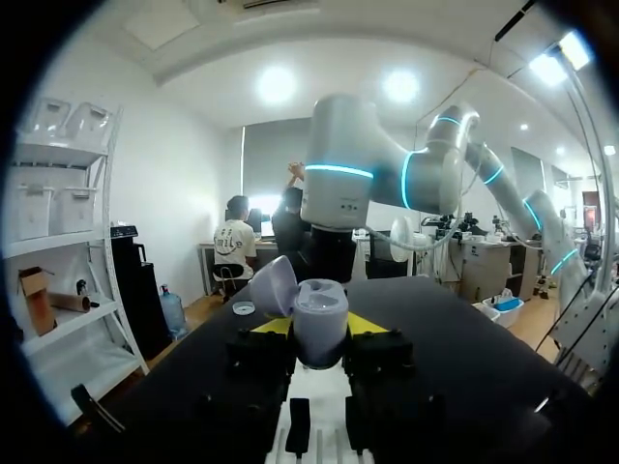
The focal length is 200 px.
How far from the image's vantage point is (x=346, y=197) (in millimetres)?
243

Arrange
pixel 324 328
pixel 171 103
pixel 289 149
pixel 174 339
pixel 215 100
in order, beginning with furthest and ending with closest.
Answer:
pixel 289 149 > pixel 215 100 > pixel 171 103 > pixel 174 339 > pixel 324 328

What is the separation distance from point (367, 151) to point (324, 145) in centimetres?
5.3

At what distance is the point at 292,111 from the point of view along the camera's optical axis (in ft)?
8.117

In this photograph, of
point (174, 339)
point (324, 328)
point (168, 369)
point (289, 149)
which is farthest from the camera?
point (289, 149)

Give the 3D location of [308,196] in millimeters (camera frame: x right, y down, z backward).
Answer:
(-14, -52, -264)

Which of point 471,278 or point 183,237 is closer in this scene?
point 471,278

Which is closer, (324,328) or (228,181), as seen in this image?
(324,328)

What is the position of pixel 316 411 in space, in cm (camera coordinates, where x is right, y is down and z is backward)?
(-0.3, 20.9, -17.7)

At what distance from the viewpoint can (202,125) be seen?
2.135 meters

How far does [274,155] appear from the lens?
2.779 m

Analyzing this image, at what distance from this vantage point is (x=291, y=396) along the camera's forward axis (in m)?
0.202

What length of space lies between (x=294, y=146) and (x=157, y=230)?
212.7 cm

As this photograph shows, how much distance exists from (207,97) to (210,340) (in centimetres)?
263.2

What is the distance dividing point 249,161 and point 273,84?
1314 millimetres

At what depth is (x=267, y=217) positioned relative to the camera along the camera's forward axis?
286.9 cm

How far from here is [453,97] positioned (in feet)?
5.510

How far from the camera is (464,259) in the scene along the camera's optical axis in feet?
5.447

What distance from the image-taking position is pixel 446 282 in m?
1.989

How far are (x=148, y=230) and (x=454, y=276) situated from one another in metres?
3.180

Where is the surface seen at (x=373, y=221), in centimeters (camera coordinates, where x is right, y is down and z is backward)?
(76.6, -20.6, -277.1)

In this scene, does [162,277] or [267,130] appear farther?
[267,130]

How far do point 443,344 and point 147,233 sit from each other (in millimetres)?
2205
